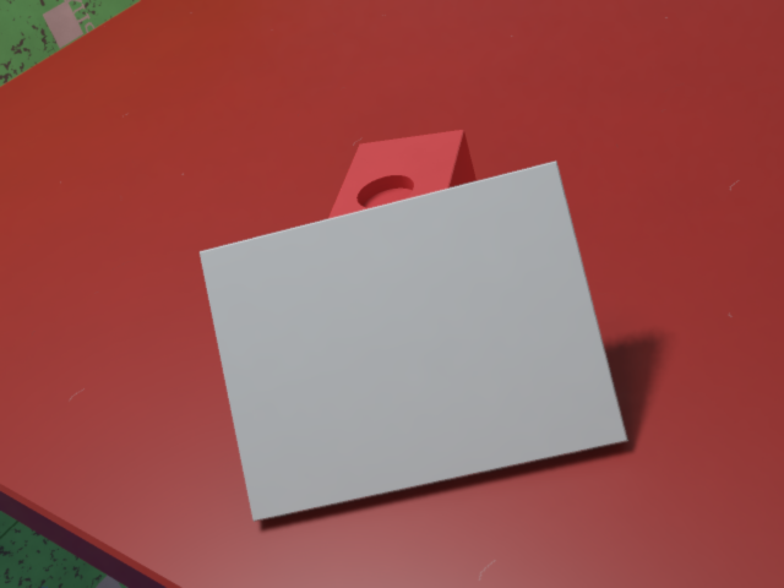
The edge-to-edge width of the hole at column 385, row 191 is 26 millimeters.
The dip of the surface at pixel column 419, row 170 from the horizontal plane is 0 deg.
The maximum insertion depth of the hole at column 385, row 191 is 7 millimeters.
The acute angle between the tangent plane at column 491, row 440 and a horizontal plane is 46 deg.
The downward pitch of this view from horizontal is 36 deg.
